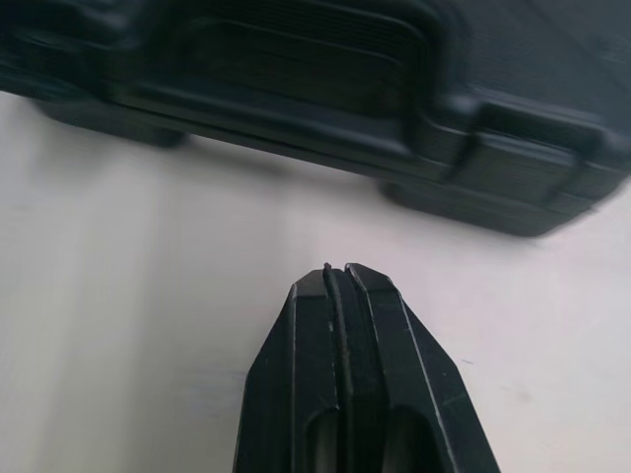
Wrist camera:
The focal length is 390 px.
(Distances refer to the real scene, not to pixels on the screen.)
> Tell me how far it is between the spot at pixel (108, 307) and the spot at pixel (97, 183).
Approximately 4.5 cm.
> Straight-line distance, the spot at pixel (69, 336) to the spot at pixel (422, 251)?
Approximately 11.5 cm.
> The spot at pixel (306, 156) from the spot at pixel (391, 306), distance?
Approximately 6.9 cm.
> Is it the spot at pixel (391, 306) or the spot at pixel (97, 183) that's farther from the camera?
The spot at pixel (97, 183).
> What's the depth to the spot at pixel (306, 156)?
Approximately 12.4 cm.
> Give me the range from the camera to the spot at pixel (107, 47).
Approximately 10.5 cm.
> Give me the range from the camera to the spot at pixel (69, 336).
Approximately 11.8 cm.
